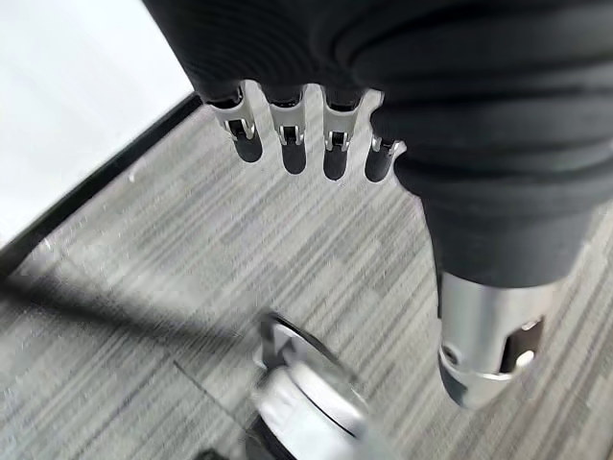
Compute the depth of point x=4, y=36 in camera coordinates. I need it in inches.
about 14.0 inches

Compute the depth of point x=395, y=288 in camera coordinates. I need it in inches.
about 24.6 inches

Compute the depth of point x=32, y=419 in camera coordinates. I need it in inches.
about 20.0 inches

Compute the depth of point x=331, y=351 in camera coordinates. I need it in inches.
about 22.8 inches

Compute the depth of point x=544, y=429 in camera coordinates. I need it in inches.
about 22.6 inches

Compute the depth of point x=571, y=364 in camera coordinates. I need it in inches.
about 24.3 inches

